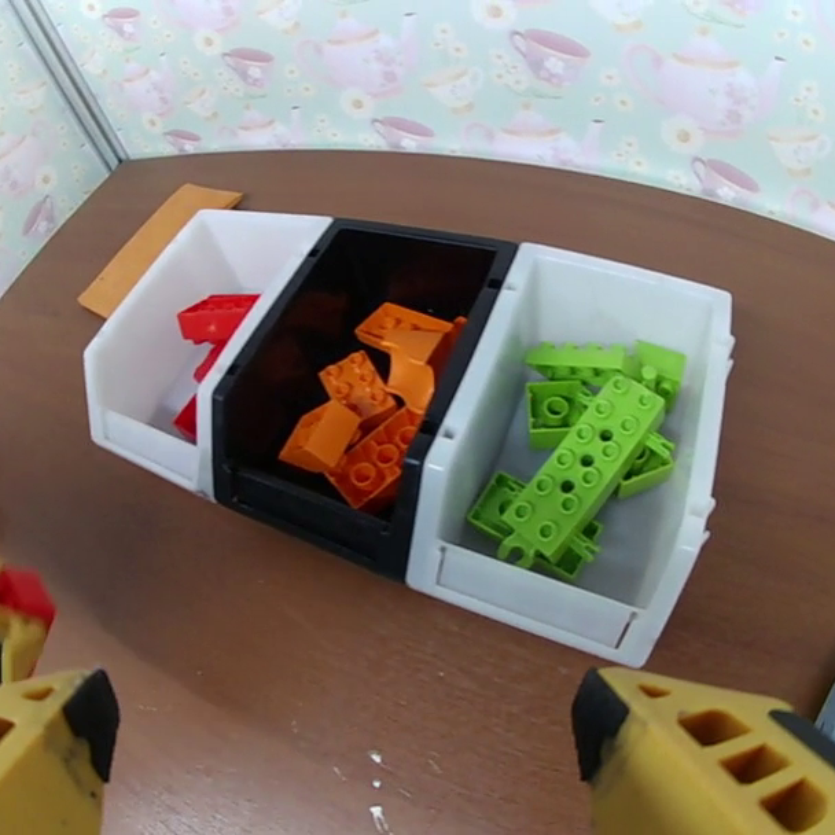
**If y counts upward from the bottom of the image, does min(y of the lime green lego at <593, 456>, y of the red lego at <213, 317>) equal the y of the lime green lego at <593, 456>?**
yes

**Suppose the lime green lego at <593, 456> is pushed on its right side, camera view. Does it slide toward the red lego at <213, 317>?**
yes

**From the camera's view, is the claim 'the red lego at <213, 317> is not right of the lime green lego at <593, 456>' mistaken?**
no

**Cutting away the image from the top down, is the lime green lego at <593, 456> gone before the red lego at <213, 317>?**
no

